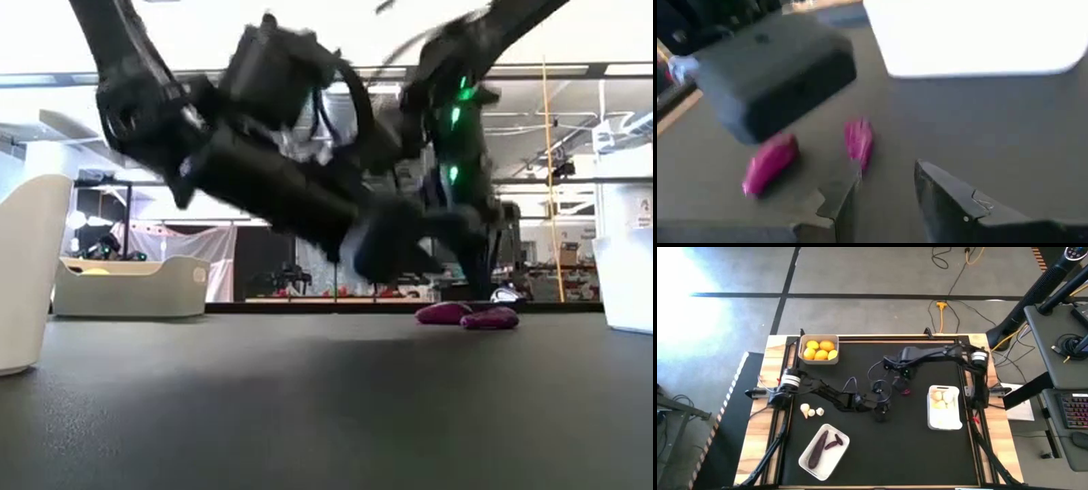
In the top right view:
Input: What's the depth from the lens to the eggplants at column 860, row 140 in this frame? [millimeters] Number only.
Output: 184
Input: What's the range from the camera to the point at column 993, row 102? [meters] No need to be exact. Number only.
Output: 0.19
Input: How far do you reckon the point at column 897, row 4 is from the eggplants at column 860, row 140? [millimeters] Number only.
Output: 119
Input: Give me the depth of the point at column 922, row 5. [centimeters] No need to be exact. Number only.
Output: 20
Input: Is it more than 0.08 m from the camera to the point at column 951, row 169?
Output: yes
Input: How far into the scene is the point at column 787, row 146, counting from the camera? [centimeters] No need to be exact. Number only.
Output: 19
